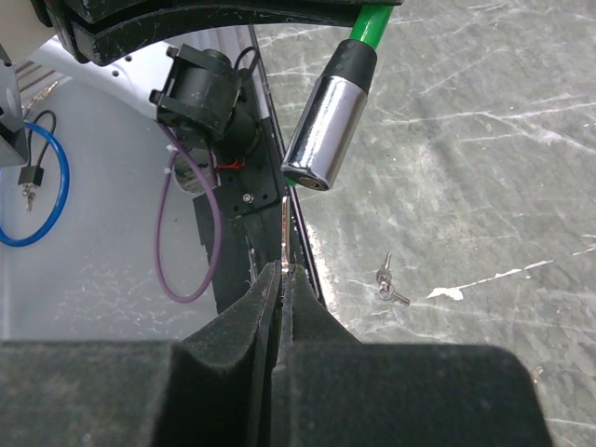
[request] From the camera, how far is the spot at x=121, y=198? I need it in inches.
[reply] around 22.5 inches
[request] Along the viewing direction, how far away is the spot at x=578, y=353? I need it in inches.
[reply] around 13.3 inches
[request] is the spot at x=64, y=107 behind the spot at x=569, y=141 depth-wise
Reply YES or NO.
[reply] YES
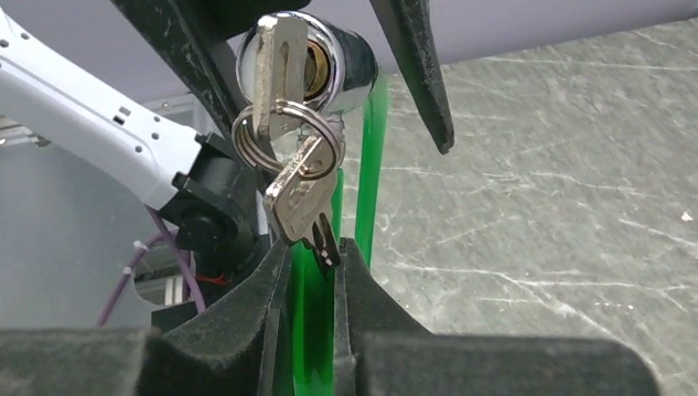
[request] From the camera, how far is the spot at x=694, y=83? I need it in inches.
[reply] around 25.2 inches
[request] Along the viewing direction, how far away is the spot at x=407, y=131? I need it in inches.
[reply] around 24.5 inches
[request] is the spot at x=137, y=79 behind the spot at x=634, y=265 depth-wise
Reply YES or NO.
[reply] YES
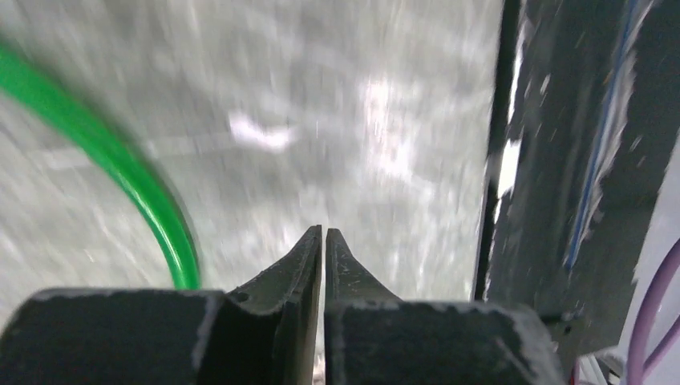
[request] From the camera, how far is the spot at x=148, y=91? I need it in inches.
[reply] around 5.8 inches
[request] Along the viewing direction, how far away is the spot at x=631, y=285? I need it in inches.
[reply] around 10.0 inches
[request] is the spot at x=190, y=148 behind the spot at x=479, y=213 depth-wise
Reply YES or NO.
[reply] NO
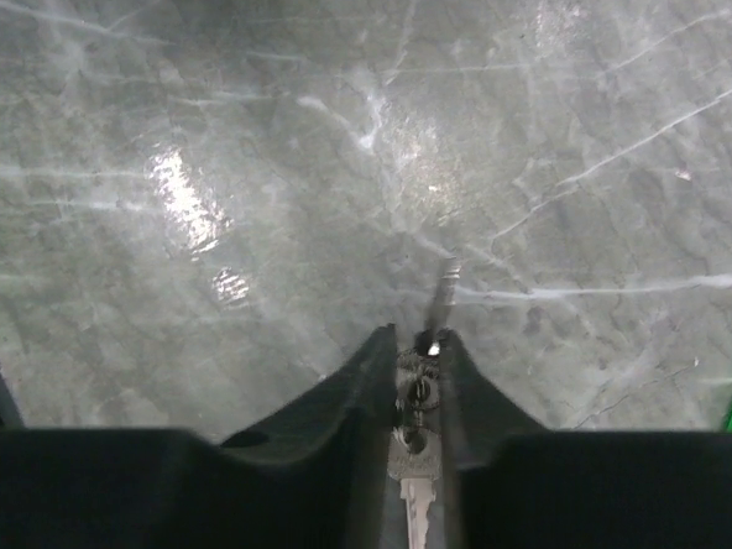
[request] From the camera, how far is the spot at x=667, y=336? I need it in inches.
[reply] around 5.8 inches
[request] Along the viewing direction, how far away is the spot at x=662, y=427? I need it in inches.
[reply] around 5.9 inches
